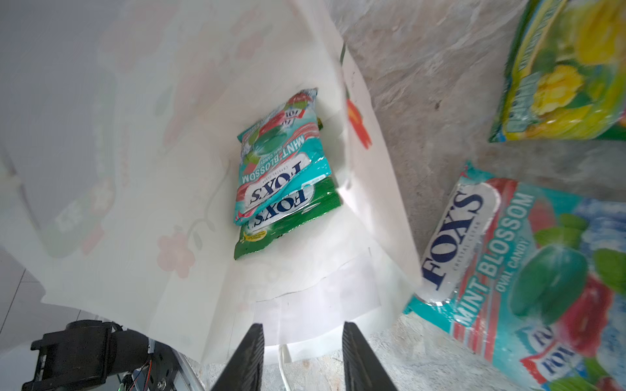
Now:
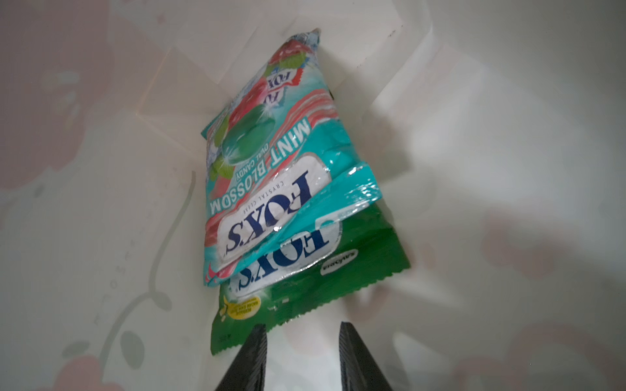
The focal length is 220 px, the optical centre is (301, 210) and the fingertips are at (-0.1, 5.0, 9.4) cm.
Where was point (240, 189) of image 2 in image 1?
[262, 170]
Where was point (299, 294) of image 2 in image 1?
[289, 224]
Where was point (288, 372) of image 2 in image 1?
[277, 266]
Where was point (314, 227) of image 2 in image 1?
[300, 188]
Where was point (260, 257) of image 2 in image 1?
[269, 206]
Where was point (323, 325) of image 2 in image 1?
[300, 239]
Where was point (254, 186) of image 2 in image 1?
[271, 168]
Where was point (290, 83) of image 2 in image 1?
[297, 116]
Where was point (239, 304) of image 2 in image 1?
[253, 235]
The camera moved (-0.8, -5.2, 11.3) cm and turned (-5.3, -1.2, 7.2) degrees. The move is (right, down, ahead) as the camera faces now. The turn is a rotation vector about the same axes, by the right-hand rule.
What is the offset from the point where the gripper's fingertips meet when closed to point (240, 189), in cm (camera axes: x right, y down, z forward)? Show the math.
In image 1: (262, 170)
Lens distortion: small, but non-square pixels can throw off triangulation
Depth ≈ 15.8 cm
Right of the camera = (x − centre x) × depth / focal length = (240 − 301) × 15.8 / 220 = -4.4 cm
Down from the camera = (y − centre y) × depth / focal length = (189 − 210) × 15.8 / 220 = -1.5 cm
From the fingertips = (right, down, depth) − fingertips = (-4.4, -1.5, 15.8) − (-0.1, 5.0, 9.4) = (-4.3, -6.5, 6.4) cm
Would the fingertips close on that exact spot? no
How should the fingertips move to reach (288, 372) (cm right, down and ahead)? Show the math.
In image 1: (277, 266)
Lens distortion: small
Without the rotation = (277, 266) rotated by (5.3, 1.2, -7.2) degrees = (288, 247)
Shift in y = 247 − 372 = -125 px
Pixels from centre = 247 − 210 = 37 px
Depth = (focal length × move down − pixels from centre × move ahead) / shift = (220 × (-5.2) − 37 × 11.3) / (-125) = (-1144 − 418.1) / (-125) = -1562.1 / (-125) = 12.5 cm
Right of the camera ≈ -0.7 cm
Down from the camera ≈ 8.6 cm
From the fingertips = (right, down, depth) − fingertips = (-0.7, 8.6, 12.5) − (-0.1, 5.0, 9.4) = (-0.6, 3.6, 3.1) cm
Would the fingertips close on that exact spot? no
